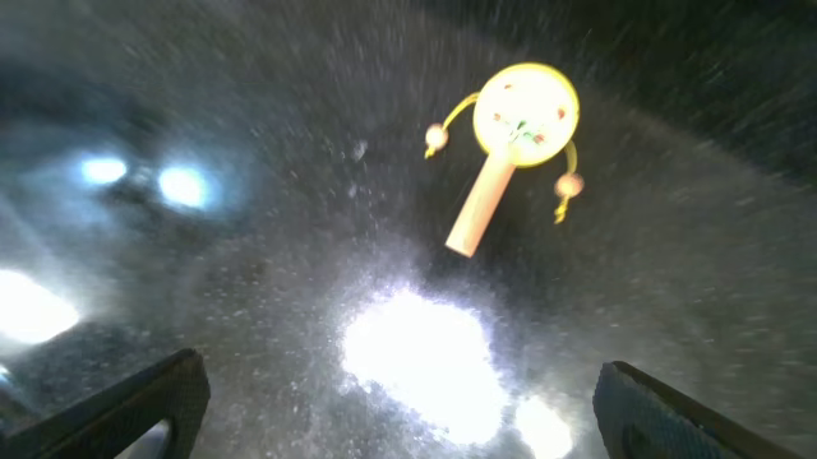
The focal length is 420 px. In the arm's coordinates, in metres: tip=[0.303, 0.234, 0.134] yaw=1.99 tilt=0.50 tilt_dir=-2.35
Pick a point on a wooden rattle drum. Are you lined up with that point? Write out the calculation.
Wooden rattle drum: pixel (526, 109)
Spot straight below the gripper: (454, 285)
Gap right in the picture ≈ 0.033 m
Gap up in the picture ≈ 0.088 m
Picture right, in the arm's axes = (cos(yaw), sin(yaw)) = (cos(1.99), sin(1.99)) = (-0.407, 0.913)
Picture up, in the arm's axes = (-sin(yaw), cos(yaw)) = (-0.913, -0.407)
Move = gap right * picture right + gap up * picture up = 0.033 * (-0.407, 0.913) + 0.088 * (-0.913, -0.407) = (-0.094, -0.006) m
Target = tip + move = (0.303, 0.234) + (-0.094, -0.006) = (0.209, 0.228) m
Distance to move = sqrt((-0.094)^2 + (-0.006)^2) = 0.094 m
Lined up (within 0.02 m)? 0.094 >= 0.02, so no
